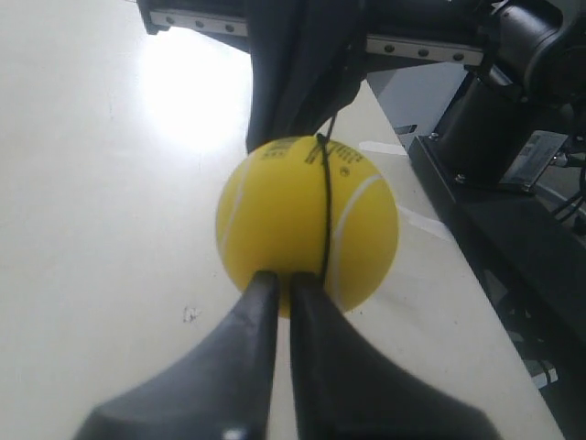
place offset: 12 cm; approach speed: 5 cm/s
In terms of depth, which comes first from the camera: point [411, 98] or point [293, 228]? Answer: Point [293, 228].
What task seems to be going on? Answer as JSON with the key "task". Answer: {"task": "handling a tennis ball with a gripper"}
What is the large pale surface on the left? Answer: It looks like a pale tabletop with a bright reflection on it.
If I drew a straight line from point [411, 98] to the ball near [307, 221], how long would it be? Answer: 1121 millimeters.
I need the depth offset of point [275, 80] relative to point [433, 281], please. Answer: -165 millimeters.
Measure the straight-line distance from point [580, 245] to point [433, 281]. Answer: 166 millimeters.
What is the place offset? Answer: The place offset is 12 cm.
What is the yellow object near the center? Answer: It is a yellow tennis ball with pale curved seam lines.
